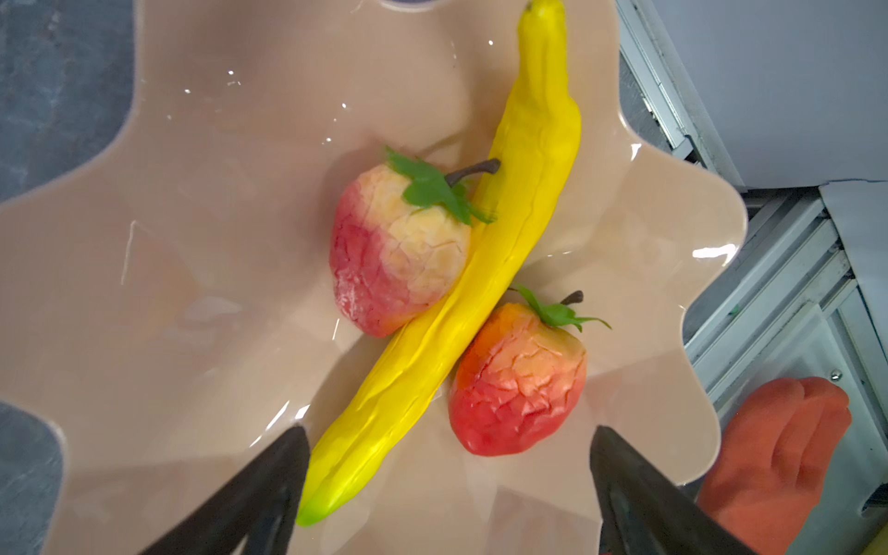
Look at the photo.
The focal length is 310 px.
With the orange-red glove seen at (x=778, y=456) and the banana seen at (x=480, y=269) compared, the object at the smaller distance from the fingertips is the banana.
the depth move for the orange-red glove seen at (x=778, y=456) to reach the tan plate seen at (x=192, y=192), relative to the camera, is closer
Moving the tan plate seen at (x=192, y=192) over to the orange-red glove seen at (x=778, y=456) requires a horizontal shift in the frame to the right.
